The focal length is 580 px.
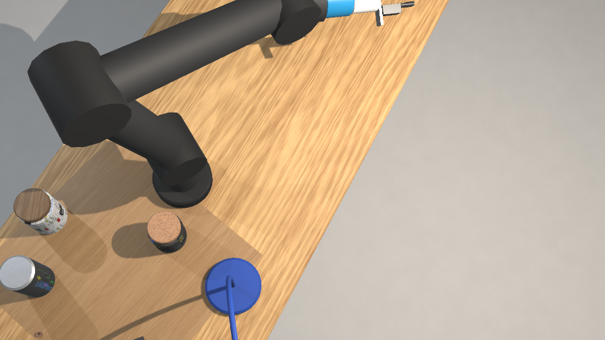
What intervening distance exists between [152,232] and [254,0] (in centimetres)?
49.6

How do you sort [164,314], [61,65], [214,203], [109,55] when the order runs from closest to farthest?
1. [61,65]
2. [109,55]
3. [164,314]
4. [214,203]

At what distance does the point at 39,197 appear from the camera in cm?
113.9

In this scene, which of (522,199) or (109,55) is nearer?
(109,55)

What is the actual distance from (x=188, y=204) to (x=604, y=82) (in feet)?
5.648

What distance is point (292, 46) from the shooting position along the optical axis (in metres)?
1.416

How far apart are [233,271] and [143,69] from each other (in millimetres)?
543

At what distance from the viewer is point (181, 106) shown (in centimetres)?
134.5

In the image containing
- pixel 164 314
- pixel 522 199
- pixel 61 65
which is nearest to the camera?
pixel 61 65

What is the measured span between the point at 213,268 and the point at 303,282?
2.304ft

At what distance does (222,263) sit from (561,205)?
133.5 centimetres

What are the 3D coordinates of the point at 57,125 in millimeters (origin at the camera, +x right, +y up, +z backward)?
(-312, 57, -741)

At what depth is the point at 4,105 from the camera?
1.994 meters

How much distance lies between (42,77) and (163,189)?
1.718 ft

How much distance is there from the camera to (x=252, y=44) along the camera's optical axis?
4.625 ft

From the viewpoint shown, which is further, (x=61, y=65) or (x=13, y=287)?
(x=13, y=287)

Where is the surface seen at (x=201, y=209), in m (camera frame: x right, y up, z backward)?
(-0.220, -0.086, -1.269)

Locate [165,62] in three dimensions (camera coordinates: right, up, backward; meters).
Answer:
(-0.195, 0.153, -0.829)

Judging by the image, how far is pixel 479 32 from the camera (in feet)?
7.295

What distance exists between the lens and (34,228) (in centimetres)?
117.2

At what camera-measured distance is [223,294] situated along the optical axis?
119.7 cm

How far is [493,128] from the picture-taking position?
209.7 centimetres

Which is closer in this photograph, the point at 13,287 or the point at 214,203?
the point at 13,287
